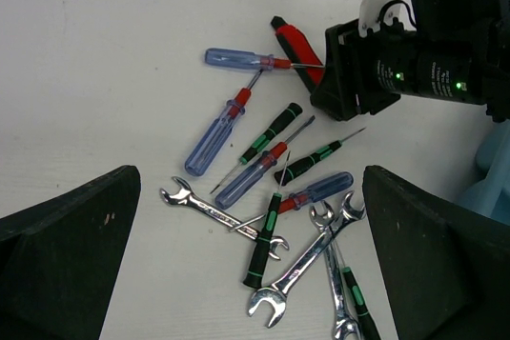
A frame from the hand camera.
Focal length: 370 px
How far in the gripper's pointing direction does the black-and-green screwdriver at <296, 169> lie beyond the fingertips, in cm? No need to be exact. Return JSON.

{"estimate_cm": 15}

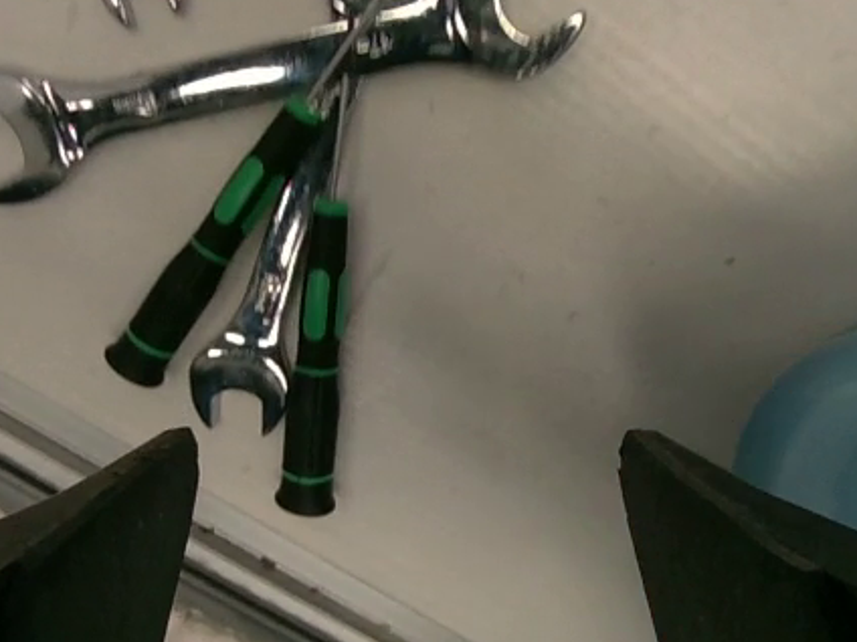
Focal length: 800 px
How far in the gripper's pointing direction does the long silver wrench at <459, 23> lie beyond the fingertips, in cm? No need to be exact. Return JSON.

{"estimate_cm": 12}

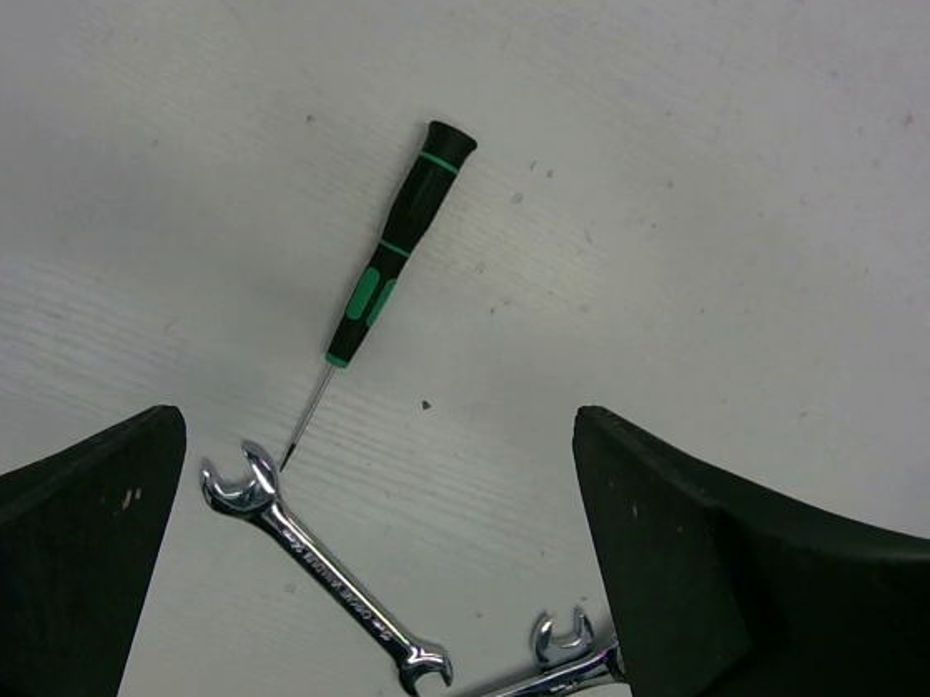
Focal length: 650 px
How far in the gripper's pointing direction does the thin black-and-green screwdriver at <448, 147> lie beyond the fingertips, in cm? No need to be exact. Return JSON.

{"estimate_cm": 12}

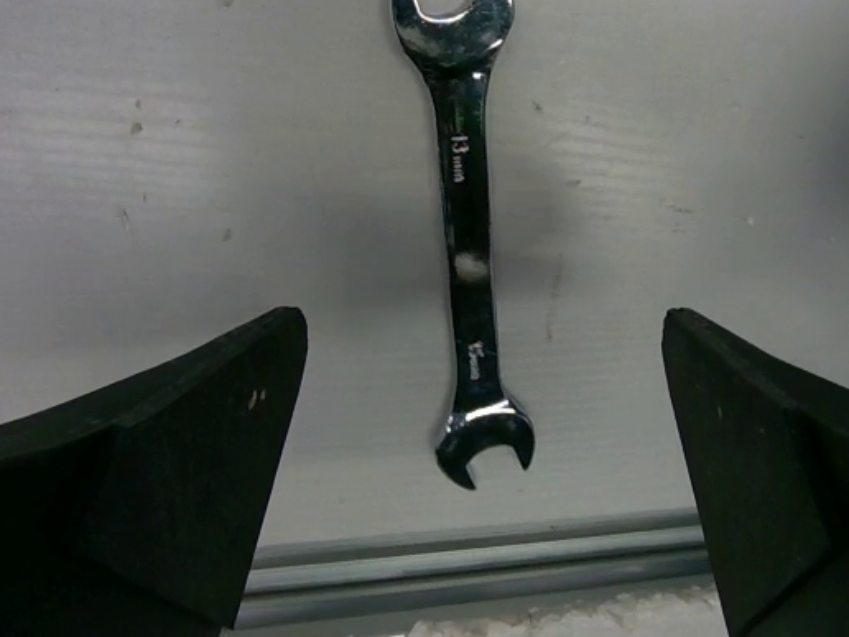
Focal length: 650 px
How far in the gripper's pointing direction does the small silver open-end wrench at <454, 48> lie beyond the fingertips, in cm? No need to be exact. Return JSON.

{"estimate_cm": 5}

